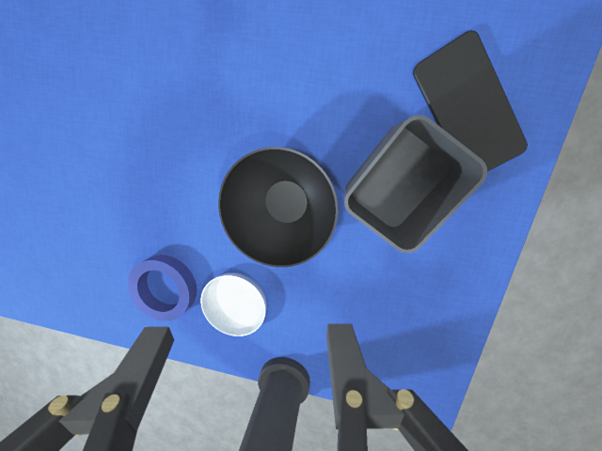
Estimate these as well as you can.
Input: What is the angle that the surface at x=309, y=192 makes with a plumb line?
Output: about 54°
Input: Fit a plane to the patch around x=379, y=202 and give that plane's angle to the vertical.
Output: about 90°
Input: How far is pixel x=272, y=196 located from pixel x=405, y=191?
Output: about 18.7 cm
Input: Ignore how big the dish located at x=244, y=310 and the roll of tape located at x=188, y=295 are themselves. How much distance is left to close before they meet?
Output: about 1.8 cm
